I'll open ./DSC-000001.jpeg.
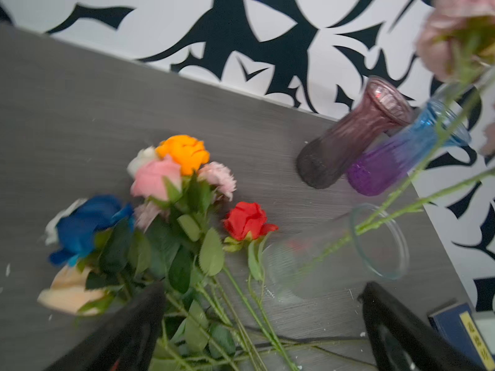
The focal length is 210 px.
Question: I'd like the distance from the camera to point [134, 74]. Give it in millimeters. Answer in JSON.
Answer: {"result_mm": 428}

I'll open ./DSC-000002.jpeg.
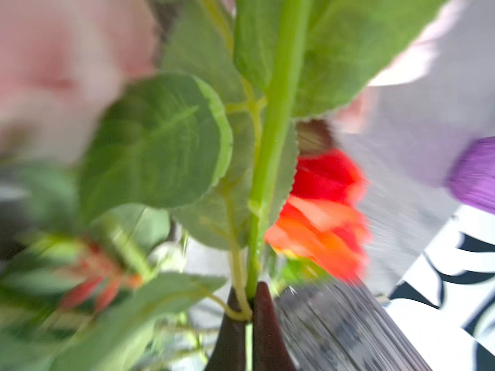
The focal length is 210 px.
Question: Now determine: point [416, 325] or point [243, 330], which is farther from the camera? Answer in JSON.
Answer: {"result": "point [416, 325]"}

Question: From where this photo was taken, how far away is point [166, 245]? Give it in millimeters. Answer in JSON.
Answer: {"result_mm": 114}

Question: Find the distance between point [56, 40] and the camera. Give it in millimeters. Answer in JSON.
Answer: {"result_mm": 64}

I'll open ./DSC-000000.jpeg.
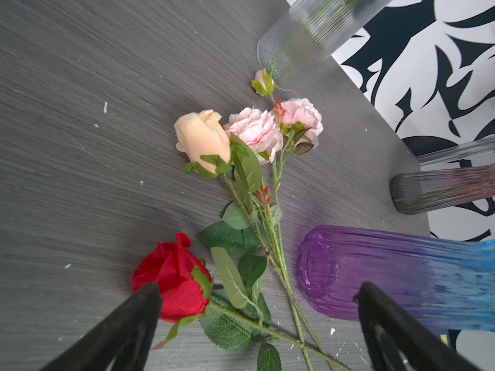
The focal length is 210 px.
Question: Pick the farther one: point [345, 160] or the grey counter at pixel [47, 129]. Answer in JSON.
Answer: {"result": "point [345, 160]"}

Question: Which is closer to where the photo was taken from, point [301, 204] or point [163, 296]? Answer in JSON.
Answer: {"result": "point [163, 296]"}

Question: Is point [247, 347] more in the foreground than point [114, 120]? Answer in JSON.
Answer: {"result": false}

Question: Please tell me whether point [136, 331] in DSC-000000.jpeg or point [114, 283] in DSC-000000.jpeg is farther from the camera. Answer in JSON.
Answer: {"result": "point [114, 283] in DSC-000000.jpeg"}

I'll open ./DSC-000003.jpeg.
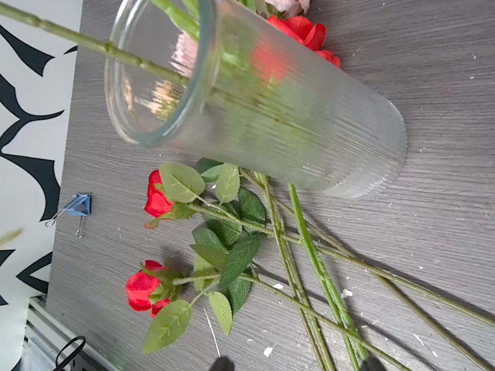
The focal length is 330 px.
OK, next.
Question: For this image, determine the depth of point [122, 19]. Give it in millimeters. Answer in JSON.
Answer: {"result_mm": 150}

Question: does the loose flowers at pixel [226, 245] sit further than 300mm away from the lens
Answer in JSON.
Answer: {"result": true}

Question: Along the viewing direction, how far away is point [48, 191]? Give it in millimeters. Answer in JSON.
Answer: {"result_mm": 727}

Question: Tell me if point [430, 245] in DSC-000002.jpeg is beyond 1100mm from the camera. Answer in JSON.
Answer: {"result": false}

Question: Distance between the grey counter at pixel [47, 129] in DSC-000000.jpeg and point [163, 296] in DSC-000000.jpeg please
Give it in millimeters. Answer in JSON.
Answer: {"result_mm": 144}

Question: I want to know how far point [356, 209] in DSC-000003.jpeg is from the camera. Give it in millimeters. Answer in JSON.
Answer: {"result_mm": 273}

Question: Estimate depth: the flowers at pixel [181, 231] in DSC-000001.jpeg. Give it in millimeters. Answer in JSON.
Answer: {"result_mm": 273}

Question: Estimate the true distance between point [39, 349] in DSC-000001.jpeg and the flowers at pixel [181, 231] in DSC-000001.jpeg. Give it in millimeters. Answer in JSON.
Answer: {"result_mm": 166}

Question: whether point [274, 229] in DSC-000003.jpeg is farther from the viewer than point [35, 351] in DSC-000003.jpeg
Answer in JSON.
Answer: {"result": false}

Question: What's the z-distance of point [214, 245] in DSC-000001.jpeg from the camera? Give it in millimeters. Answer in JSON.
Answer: {"result_mm": 271}

